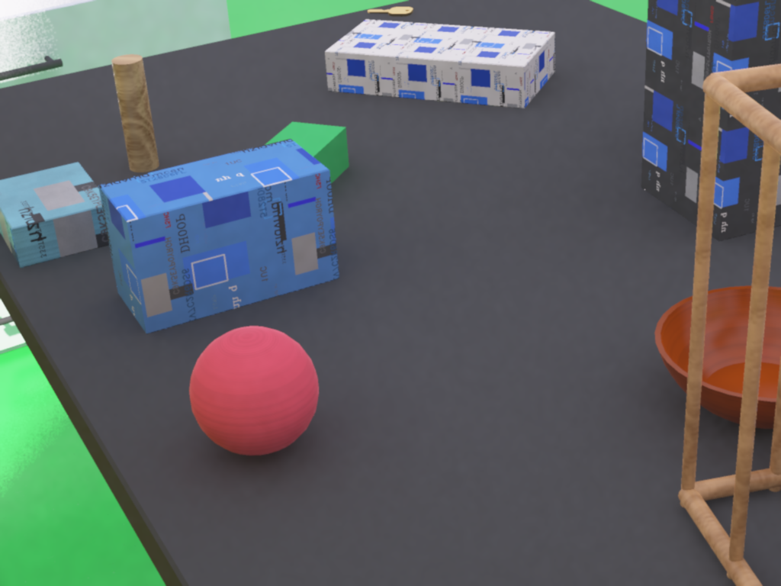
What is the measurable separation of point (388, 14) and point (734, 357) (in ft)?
2.357

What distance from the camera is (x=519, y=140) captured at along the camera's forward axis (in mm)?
1034

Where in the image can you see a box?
(51, 214)

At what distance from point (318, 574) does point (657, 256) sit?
359 mm

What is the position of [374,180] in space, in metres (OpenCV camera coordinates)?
(-0.012, -0.085, 0.983)

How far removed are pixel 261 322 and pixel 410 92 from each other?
383 mm

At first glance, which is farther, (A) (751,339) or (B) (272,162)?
(B) (272,162)

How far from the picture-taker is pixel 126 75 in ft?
3.229

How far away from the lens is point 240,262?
2.661 ft

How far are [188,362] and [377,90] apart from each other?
438mm

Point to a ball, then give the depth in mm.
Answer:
(254, 391), 646 mm

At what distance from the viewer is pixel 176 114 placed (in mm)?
1128

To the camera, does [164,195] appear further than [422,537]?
Yes

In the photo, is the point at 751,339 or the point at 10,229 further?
the point at 10,229

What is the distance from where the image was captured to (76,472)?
180.1cm

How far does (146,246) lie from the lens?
0.777 m

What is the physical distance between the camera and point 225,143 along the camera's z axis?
106.4 cm

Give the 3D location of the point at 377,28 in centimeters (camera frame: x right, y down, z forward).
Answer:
(-1.2, -23.9, 118.3)

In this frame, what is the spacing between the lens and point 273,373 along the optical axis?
65.0 cm
